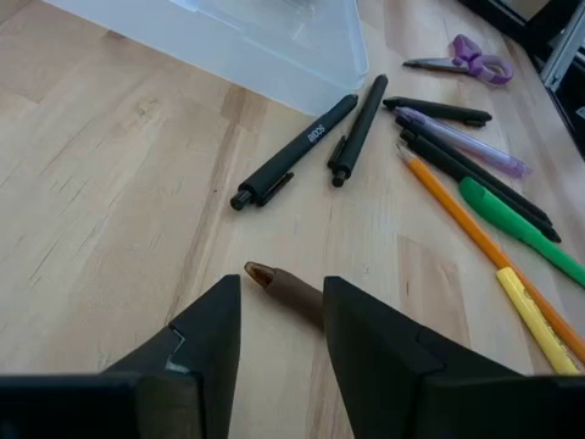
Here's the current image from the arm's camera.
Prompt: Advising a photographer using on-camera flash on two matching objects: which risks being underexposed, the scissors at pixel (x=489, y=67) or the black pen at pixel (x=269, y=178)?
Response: the scissors

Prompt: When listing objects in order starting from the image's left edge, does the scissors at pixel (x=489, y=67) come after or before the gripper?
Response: after

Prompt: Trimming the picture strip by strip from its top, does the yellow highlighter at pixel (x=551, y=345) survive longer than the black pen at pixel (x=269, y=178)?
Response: yes

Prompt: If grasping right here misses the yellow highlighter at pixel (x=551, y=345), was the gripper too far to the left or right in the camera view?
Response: left

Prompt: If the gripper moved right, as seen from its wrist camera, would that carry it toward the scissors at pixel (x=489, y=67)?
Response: yes

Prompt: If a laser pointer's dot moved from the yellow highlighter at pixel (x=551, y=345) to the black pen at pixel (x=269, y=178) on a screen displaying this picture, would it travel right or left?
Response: left

